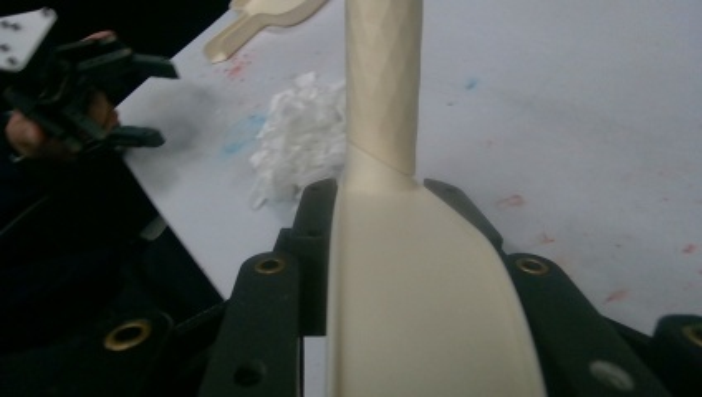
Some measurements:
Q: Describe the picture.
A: A dark gripper holds a cream-coloured tool with a textured handle over a stained white table with a pile of crumpled white material, while a hand holds another dark device at the left.
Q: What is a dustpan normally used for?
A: It is used to collect dirt and debris swept up from a surface.
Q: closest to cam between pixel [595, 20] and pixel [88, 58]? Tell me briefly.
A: Looks like pixel [595, 20].
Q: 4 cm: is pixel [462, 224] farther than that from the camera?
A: yes
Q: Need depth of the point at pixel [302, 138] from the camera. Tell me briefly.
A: Close to 25.7 cm.
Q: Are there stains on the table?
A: Yes, red and blue ones.
